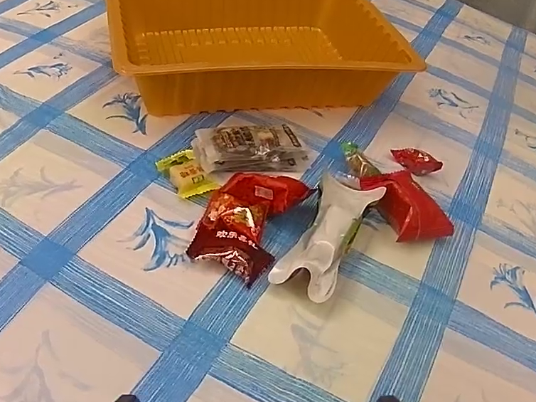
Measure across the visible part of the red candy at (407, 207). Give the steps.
Actual span: about 5.9 cm
Opposite edges: (385, 173), (428, 238)
Span in the image = sqrt((428 - 385)^2 + (238 - 173)^2) = 78 px
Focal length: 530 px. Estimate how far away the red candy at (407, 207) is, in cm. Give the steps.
Distance = focal length * actual span / span in the image = 530 * 5.9 / 78 = 40.1 cm
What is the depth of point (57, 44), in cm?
50.5
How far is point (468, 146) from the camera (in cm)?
47.9
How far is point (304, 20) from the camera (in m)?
0.57
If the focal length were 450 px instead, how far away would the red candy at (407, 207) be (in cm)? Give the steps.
Distance = focal length * actual span / span in the image = 450 * 5.9 / 78 = 34.0 cm
